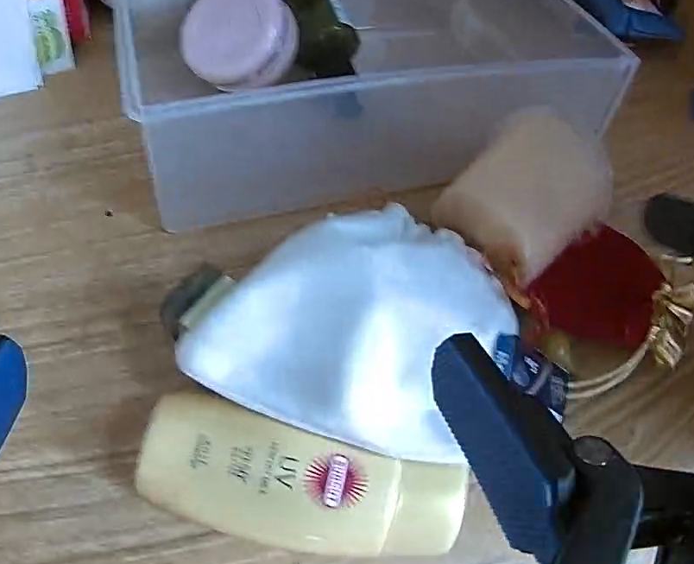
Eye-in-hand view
Work out how far the white cloth at (351, 318) is from the dark green bottle at (321, 24). Answer in inches.
7.4in

Depth reading at the dark green bottle at (321, 24)? Answer in inches.
10.6in

Identify the one closer to the camera: the red pouch at (593, 292) or the white cloth at (351, 318).
The white cloth

Tell me the distance from the camera to the spot at pixel (500, 496). Answer in inches.
3.4in

Compare the depth of the spot at pixel (94, 186) and the yellow lotion bottle at (291, 482); which is closer to the camera?
The yellow lotion bottle at (291, 482)

